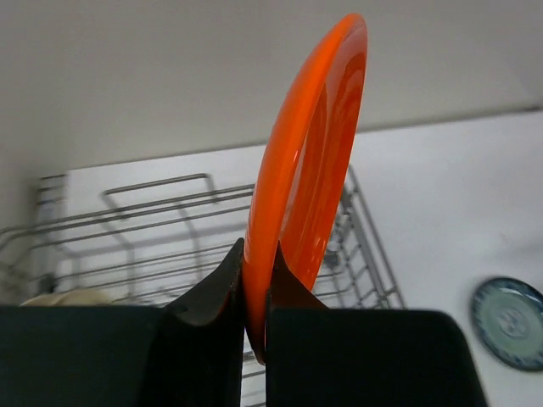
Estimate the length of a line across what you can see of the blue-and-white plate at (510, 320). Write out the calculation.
Real size ≈ 14.3 cm
Edge pixels: (506, 277), (506, 364)
Size in pixels = 364 − 277 = 87 px
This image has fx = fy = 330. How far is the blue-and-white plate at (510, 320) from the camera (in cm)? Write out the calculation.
Depth = focal length × real size / size in pixels = 330 × 14.3 / 87 = 54.2 cm
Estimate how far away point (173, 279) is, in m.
0.56
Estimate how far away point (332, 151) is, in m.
0.21
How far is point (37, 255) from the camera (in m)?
0.57
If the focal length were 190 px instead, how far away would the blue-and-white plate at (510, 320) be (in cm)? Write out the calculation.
Depth = focal length × real size / size in pixels = 190 × 14.3 / 87 = 31.2 cm
